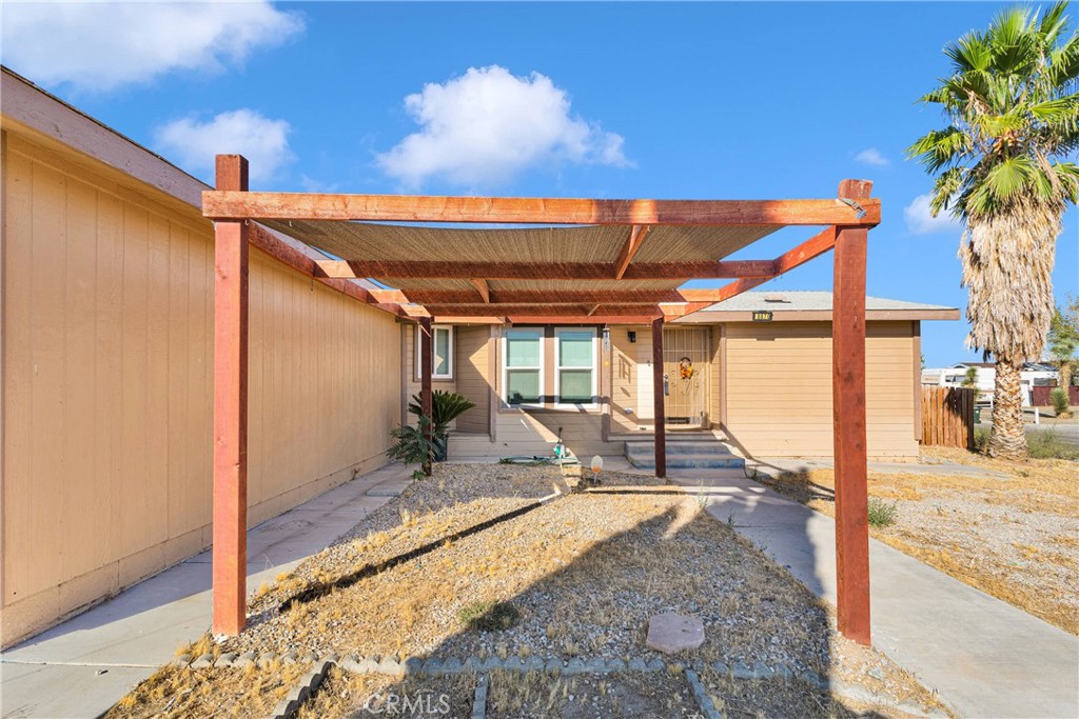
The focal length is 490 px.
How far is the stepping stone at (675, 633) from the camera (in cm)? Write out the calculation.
Edges: (646, 635), (705, 635)
Actual span: about 33.7 cm
Span in the image = 705 - 646 = 59 px
Depth = focal length * actual span / span in the image = 490 * 33.7 / 59 = 279.9 cm
